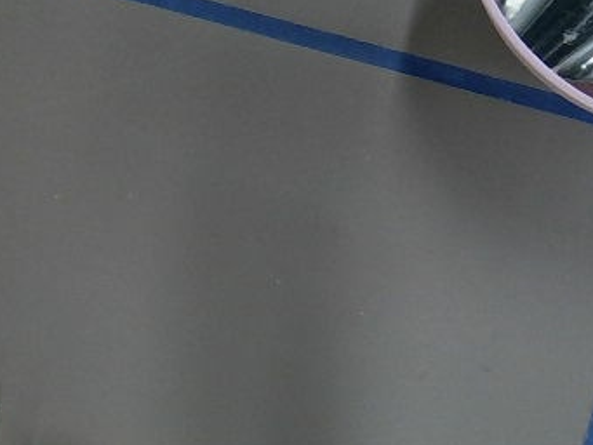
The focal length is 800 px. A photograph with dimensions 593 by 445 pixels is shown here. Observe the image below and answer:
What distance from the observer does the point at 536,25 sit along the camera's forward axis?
335 millimetres

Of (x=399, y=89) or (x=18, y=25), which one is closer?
(x=399, y=89)

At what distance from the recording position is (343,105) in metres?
0.413

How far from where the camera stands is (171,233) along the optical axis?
0.425 meters

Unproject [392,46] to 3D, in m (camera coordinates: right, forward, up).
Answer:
(0.048, 0.410, 0.088)

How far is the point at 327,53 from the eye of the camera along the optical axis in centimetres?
41.4

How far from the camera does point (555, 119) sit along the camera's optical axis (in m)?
0.398

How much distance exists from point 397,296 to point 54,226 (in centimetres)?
18.4

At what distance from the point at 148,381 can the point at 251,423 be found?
59 mm

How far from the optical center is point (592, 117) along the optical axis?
0.395 metres

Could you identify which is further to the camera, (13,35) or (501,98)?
(13,35)

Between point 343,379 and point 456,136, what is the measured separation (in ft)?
0.451

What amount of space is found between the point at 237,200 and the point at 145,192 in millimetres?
49

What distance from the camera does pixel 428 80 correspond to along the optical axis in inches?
16.02

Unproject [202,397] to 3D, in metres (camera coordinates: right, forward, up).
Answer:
(-0.050, 0.423, -0.092)

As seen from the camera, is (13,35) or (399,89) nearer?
(399,89)

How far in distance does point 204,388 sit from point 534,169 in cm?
20.5

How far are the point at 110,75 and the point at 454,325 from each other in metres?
0.219

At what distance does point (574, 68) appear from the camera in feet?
1.100

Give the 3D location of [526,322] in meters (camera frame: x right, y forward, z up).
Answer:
(0.117, 0.400, -0.051)

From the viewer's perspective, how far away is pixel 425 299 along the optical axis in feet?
1.335
